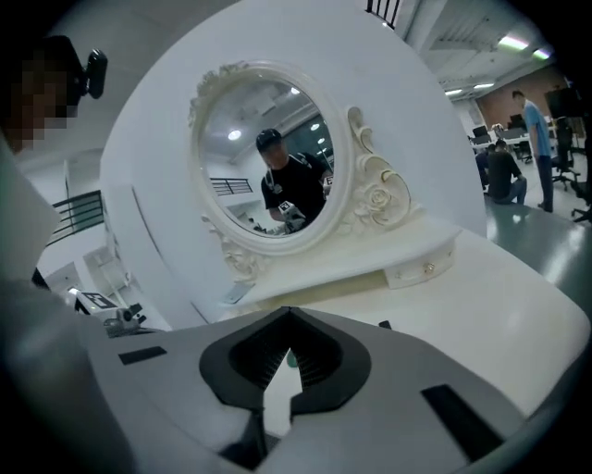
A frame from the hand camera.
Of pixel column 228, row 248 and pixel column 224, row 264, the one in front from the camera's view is pixel column 228, row 248.
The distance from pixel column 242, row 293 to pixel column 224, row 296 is 10 cm.
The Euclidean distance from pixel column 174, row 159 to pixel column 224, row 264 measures 61 cm.
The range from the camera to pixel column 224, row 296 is 49 cm.
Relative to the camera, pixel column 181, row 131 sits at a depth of 47 cm.
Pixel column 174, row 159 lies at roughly 53 cm from the camera.
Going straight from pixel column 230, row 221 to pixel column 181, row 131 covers 56 cm.
